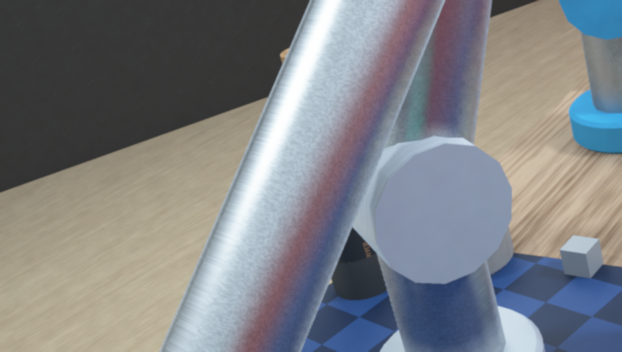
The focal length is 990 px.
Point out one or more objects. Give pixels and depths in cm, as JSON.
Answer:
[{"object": "cube", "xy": [582, 256], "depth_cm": 81.5}]

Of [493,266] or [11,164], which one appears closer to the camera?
[493,266]

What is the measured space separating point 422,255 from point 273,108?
0.15 m

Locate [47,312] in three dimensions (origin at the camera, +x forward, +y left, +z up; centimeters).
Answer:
(318.9, 85.0, -44.1)

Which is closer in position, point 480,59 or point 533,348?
point 480,59

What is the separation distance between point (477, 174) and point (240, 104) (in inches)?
155.00

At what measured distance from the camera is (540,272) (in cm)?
85.0

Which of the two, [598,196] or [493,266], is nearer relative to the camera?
[493,266]

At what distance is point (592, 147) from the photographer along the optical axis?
1020mm

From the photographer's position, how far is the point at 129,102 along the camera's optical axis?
439.0 centimetres

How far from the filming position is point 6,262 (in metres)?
3.65

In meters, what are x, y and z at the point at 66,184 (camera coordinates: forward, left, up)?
(4.236, 1.048, -0.036)

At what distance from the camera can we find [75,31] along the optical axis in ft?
13.88

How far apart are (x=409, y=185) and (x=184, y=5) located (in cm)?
382.4

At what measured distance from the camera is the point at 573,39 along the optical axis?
4110 millimetres

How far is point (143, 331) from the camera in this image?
2.90m

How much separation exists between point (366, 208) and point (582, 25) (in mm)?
438

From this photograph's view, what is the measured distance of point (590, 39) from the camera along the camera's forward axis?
3.257ft
